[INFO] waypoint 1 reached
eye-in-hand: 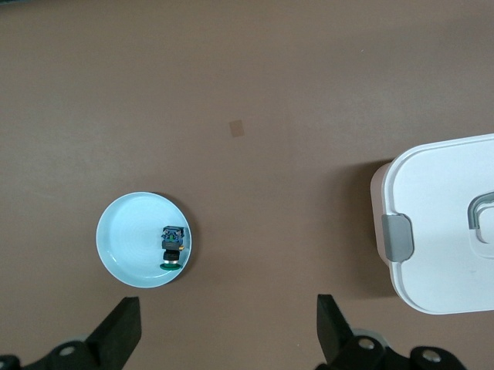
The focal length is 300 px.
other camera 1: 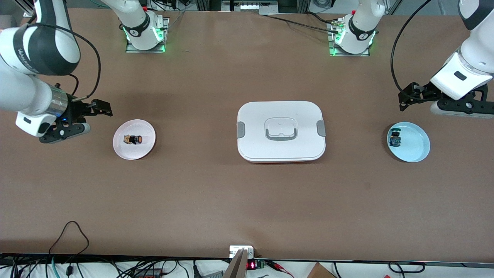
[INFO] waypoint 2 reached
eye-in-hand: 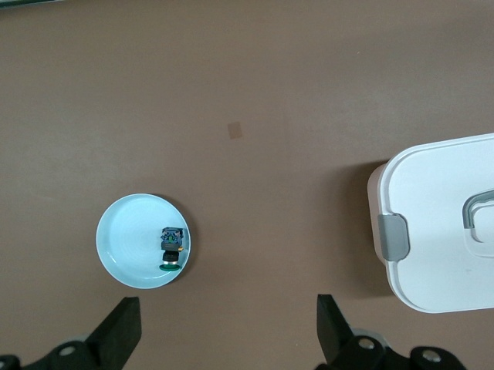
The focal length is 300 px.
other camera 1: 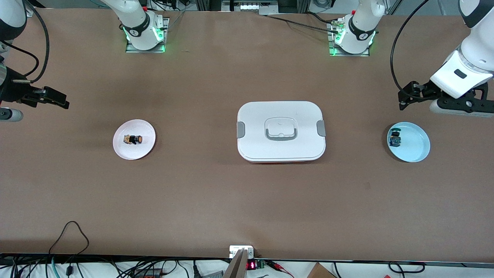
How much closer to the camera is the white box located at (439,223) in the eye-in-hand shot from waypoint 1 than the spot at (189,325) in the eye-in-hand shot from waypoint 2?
20.0 centimetres
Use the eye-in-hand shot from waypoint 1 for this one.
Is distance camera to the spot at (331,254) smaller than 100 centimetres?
Yes
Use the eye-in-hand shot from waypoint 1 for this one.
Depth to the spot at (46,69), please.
56.9 centimetres
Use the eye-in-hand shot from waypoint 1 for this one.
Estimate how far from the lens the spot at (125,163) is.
57.4 centimetres
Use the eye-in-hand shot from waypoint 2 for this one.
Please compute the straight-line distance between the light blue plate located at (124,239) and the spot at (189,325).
21.6 centimetres
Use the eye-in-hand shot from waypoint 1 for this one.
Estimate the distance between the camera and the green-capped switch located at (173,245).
54.7 centimetres
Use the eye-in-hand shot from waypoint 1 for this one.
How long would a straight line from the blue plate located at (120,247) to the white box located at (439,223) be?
54.5 centimetres
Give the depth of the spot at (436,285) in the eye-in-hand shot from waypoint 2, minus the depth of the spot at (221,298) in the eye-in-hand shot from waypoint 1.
-17.6 centimetres
